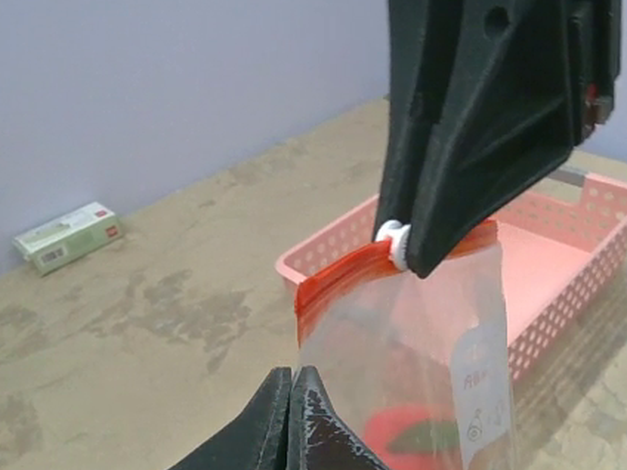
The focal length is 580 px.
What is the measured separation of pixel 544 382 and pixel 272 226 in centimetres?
37.0

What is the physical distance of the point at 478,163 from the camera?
19.4cm

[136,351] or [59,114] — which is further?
[59,114]

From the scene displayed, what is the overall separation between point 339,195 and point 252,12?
29.2 centimetres

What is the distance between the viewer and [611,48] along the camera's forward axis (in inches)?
7.66

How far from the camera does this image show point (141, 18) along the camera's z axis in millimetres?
723

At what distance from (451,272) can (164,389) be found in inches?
14.33

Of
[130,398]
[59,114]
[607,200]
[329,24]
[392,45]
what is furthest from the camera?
[329,24]

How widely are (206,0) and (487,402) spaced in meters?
0.694

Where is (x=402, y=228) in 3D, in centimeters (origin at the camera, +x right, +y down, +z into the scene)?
(2.9, -0.2, 18.6)

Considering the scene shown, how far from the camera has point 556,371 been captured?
461 mm

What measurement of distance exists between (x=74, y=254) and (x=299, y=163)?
0.333 metres

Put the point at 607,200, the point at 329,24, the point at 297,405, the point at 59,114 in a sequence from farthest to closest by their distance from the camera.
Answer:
the point at 329,24 → the point at 59,114 → the point at 607,200 → the point at 297,405

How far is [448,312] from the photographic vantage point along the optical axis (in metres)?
0.207

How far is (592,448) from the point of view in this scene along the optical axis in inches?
15.72

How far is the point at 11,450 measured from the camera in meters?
0.464

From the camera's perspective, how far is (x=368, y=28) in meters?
0.973

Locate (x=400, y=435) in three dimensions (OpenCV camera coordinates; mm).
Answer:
(28, 64, 180)

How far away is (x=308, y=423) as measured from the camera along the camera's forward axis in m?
0.100

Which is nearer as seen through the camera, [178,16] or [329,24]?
[178,16]

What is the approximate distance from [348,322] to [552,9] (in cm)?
11.4

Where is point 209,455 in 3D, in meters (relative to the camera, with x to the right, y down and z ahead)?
(-0.016, 0.034, 0.086)

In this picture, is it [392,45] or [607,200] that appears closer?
[392,45]
